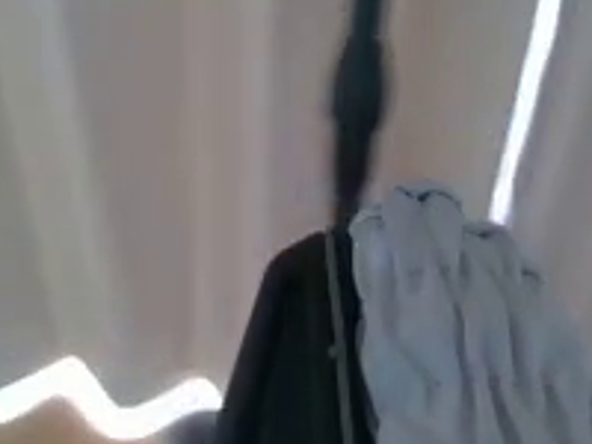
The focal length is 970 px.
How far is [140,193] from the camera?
976mm

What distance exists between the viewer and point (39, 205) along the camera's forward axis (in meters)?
1.000

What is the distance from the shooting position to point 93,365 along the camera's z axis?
1.241 meters

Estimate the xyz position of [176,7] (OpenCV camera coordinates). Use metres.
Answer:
(-0.096, -0.172, 0.797)

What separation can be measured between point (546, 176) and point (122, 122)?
0.384 meters

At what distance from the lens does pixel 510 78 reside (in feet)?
2.568

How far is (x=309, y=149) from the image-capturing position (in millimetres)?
888

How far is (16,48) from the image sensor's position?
847 mm

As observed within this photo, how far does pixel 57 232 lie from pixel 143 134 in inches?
7.68

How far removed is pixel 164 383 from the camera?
4.073 ft

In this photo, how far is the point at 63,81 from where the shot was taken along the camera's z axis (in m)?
0.864

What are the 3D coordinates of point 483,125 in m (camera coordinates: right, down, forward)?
(0.158, -0.080, 0.820)

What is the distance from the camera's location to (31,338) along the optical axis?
46.86 inches

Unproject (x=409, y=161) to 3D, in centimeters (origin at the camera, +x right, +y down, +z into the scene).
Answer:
(10.2, -5.3, 87.0)

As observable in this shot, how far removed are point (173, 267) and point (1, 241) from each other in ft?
0.615

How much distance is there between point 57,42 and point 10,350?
52.1cm
